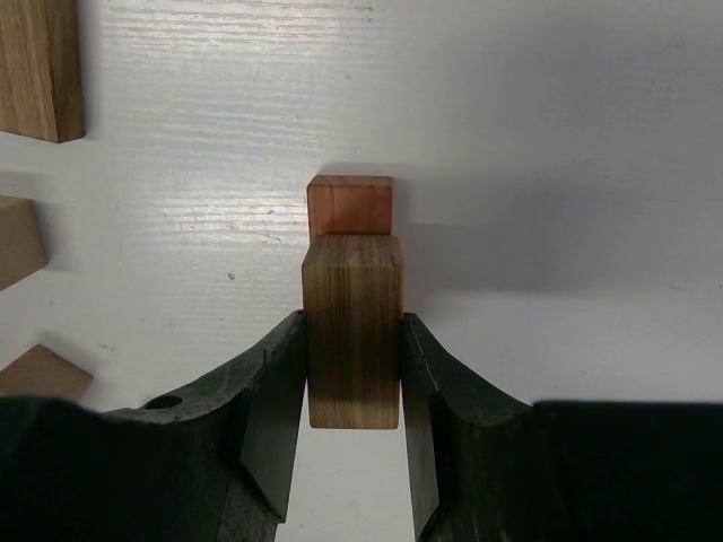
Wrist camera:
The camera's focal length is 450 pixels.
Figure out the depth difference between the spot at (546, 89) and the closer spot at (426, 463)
7.0 centimeters.
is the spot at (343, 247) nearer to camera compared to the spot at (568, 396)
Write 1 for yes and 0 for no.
1
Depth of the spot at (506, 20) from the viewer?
14.1 centimeters.
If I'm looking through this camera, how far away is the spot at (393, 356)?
13.7 centimeters.
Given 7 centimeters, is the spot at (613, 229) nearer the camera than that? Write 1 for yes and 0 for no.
0
